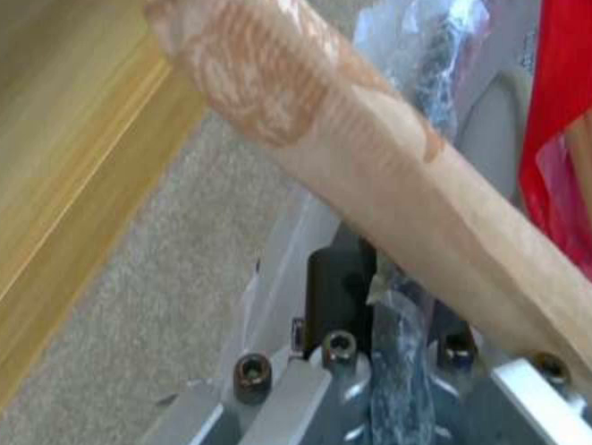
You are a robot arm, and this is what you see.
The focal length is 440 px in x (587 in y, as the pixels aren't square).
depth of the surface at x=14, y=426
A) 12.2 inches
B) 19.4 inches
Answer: B
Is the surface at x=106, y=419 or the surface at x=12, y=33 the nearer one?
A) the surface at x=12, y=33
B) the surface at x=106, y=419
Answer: B
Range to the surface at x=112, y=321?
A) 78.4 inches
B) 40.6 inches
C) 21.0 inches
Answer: C
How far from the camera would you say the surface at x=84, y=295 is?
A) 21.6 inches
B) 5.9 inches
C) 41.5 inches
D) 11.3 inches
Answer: A
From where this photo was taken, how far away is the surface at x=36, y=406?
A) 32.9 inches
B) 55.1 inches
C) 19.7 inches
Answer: C
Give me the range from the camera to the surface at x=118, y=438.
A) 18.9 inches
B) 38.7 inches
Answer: A
